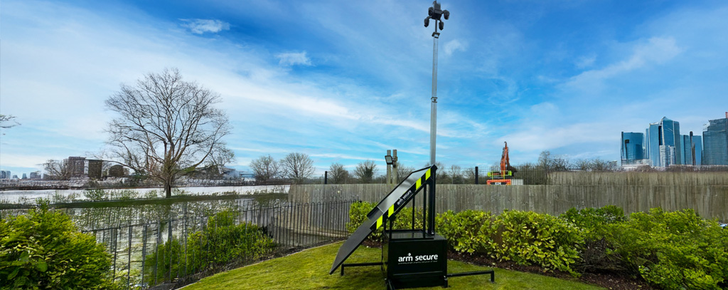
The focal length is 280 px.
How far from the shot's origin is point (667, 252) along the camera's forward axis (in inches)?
136

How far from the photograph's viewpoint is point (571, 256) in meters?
4.34

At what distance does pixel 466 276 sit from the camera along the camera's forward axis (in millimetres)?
4426

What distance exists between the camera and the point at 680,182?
8.72 metres

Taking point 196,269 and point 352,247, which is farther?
point 196,269

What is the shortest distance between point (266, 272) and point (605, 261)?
5.56 meters

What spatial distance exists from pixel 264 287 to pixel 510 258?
4134mm

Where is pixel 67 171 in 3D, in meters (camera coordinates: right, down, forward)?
(-11.98, 1.06, 11.36)

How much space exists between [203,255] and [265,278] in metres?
2.62

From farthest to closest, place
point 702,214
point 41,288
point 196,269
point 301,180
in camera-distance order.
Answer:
point 301,180 → point 702,214 → point 196,269 → point 41,288

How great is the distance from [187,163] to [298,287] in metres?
15.0

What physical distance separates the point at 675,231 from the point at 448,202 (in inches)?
257

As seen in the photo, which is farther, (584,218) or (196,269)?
(196,269)

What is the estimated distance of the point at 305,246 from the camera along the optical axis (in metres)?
7.49

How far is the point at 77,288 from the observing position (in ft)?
9.82

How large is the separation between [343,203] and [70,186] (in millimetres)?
10887

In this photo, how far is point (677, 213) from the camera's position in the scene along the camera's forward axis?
15.9 feet

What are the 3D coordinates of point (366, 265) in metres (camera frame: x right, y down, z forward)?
(0.04, 2.07, 4.84)

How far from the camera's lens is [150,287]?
15.3 feet

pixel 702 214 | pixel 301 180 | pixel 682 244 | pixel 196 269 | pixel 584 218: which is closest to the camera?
pixel 682 244

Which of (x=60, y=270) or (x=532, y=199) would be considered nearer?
(x=60, y=270)

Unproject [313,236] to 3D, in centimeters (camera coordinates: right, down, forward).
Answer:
(-220, 393, 1213)

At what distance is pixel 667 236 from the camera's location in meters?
3.71
